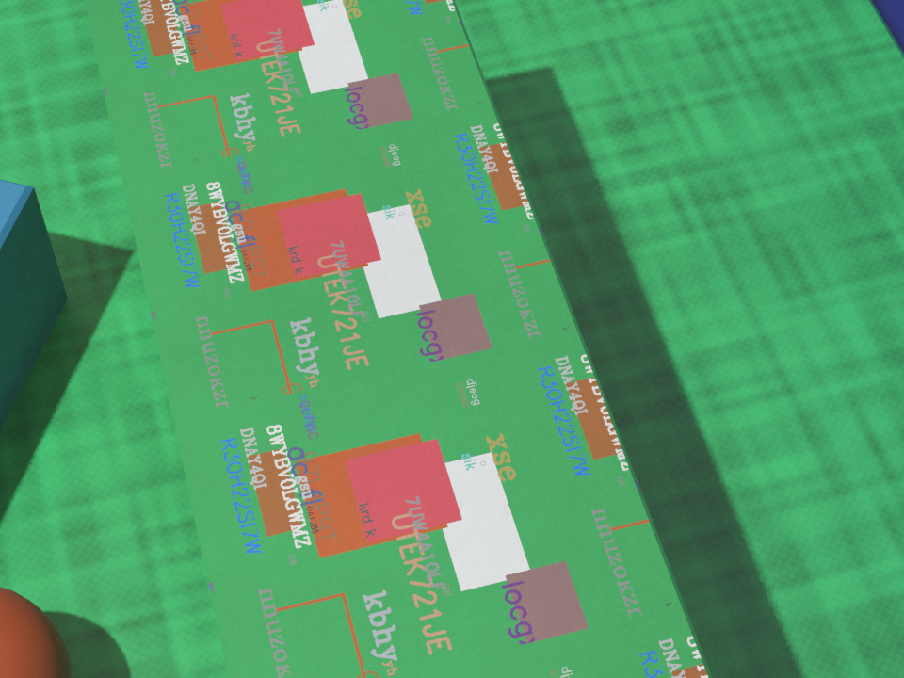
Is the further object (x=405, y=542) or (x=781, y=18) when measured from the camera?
(x=781, y=18)

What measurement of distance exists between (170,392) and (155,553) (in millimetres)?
74

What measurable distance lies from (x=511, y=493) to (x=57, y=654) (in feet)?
0.32

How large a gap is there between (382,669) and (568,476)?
0.160ft

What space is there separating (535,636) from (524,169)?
0.18 meters

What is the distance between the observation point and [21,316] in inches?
15.97

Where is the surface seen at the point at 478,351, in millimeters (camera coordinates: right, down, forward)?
(5, 2, 334)

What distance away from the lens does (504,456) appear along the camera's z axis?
0.32 m

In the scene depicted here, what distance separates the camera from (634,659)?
298mm

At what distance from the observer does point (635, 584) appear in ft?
1.00

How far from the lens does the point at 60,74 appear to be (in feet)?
1.55

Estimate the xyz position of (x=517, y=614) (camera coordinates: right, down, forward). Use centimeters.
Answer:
(1.1, 4.6, 30.3)

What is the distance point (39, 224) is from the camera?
0.40m

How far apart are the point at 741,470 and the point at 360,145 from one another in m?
0.12

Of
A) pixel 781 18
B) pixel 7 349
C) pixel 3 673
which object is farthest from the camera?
pixel 781 18

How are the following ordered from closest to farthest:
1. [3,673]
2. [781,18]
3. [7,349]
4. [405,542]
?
[405,542] < [3,673] < [7,349] < [781,18]

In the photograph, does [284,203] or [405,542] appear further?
[284,203]

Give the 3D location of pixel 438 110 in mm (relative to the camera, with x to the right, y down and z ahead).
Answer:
(-3, -47, 369)

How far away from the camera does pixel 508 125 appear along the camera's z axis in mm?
463

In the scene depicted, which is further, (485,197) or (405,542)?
(485,197)

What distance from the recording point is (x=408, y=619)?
0.30m

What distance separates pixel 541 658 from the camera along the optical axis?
11.75 inches

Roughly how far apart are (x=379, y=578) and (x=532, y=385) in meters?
0.05
